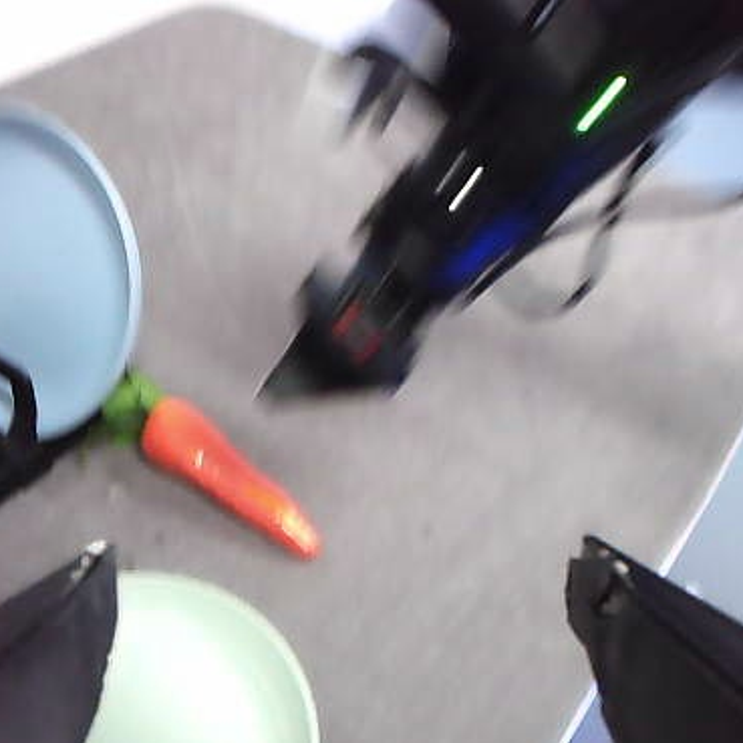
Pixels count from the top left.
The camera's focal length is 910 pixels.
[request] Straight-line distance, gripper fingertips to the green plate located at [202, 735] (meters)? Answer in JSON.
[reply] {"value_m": 0.383}
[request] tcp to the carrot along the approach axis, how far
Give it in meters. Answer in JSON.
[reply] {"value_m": 0.403}
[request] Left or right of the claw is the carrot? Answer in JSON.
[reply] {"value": "left"}
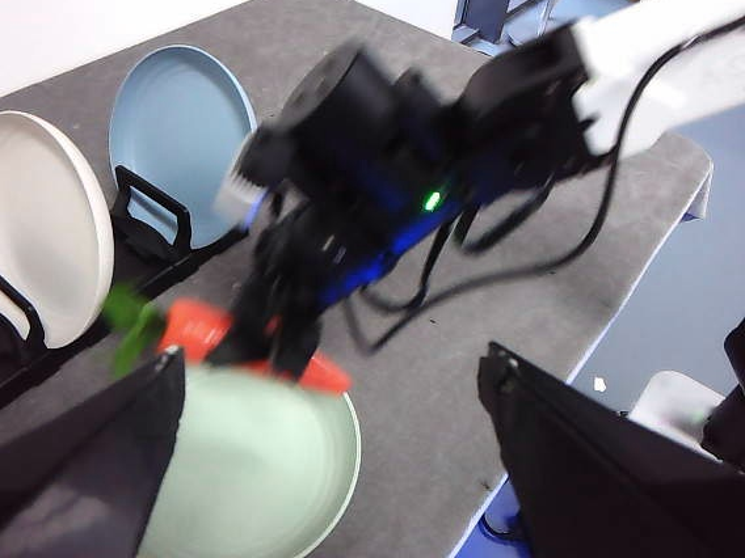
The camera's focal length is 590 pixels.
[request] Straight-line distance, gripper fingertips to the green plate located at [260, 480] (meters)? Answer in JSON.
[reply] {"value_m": 0.372}
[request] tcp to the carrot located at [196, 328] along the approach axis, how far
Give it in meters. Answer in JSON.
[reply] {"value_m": 0.214}
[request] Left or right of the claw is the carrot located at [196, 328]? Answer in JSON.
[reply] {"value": "left"}
